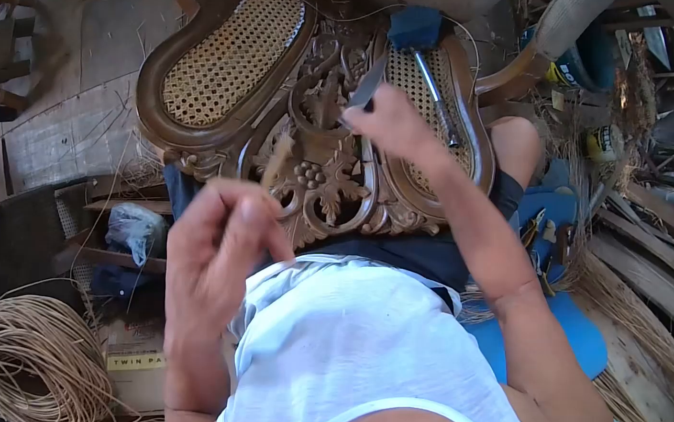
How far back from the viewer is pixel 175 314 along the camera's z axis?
178mm

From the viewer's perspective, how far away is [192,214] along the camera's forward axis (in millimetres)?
172

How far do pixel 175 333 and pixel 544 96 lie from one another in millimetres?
1319

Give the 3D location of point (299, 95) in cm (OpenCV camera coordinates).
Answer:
(-6.0, -19.1, 45.9)

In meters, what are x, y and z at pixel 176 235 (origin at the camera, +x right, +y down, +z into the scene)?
(-0.103, 0.016, 0.171)

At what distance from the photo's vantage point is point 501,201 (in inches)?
18.04

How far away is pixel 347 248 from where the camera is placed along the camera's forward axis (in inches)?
16.97

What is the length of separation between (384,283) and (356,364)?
135mm

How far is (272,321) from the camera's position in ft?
1.123

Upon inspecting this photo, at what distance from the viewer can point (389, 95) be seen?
13.15 inches

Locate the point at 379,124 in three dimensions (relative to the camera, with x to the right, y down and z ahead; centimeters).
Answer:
(5.2, -10.4, 34.2)

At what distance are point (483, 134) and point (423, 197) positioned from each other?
0.531 feet

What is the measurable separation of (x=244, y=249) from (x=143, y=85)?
1.080 ft

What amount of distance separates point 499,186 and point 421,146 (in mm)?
231

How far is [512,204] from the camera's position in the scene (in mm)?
464

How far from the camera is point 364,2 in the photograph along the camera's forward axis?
53.4cm

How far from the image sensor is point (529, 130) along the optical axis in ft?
1.511

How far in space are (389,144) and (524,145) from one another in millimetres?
303
